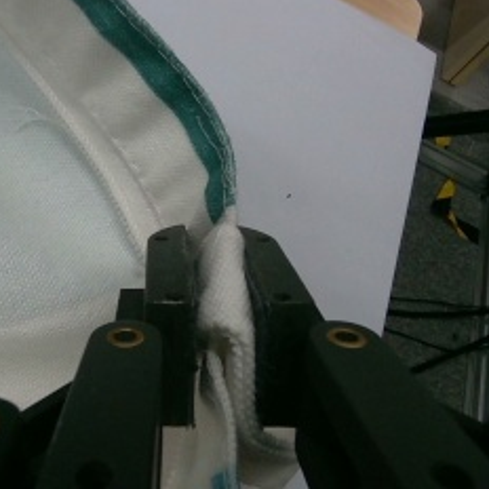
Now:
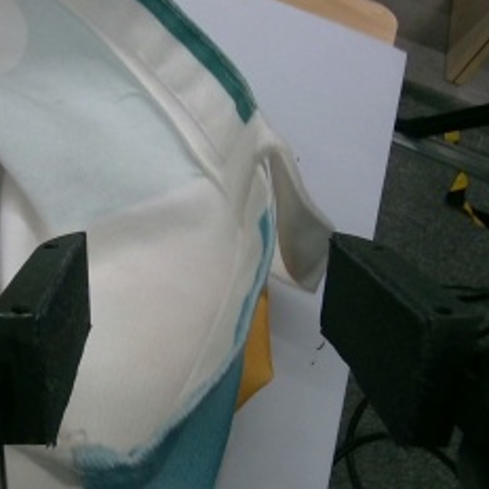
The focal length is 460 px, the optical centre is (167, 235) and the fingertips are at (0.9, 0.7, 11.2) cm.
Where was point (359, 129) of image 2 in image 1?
[381, 146]
